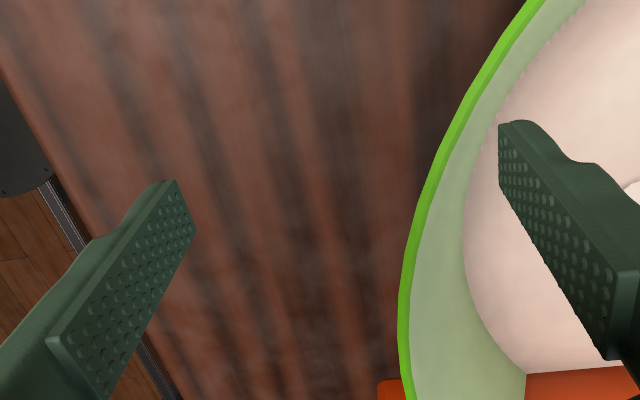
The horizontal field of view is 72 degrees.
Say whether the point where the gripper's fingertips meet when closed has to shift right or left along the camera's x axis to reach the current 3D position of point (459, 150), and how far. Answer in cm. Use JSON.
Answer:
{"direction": "right", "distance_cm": 5.8}

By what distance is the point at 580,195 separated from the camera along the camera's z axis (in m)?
0.092

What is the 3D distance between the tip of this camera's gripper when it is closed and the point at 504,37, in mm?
81

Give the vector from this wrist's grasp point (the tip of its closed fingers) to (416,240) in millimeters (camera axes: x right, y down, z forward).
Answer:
(37, 23, 44)

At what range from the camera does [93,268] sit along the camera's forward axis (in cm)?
10.9

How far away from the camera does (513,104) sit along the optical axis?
0.270 meters

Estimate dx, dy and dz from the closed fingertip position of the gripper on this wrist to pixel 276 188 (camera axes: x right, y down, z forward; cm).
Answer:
(-3.8, -0.3, 19.7)

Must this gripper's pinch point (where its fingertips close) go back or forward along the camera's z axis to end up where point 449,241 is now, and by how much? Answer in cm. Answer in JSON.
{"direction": "forward", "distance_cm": 12.6}

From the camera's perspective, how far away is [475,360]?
0.309 m

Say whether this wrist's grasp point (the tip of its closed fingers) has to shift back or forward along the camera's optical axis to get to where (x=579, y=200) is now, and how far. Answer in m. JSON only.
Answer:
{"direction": "back", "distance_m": 0.054}

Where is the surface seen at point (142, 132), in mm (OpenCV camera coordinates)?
(-131, -50, 326)

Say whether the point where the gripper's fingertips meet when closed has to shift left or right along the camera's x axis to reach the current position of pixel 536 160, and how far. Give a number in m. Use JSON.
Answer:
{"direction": "right", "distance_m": 0.049}

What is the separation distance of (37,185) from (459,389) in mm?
901

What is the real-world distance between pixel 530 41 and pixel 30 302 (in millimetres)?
1641

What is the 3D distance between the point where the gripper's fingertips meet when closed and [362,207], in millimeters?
203

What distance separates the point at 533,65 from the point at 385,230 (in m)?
0.160

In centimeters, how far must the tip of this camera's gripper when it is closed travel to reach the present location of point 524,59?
14.8

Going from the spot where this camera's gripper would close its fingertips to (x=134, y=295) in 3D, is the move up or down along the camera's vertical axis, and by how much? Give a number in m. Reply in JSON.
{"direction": "down", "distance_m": 0.031}

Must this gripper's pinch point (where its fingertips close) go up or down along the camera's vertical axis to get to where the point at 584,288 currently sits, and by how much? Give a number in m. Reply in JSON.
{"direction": "down", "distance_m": 0.023}

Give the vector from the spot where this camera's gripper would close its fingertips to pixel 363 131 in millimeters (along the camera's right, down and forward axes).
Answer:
(27, -43, 169)
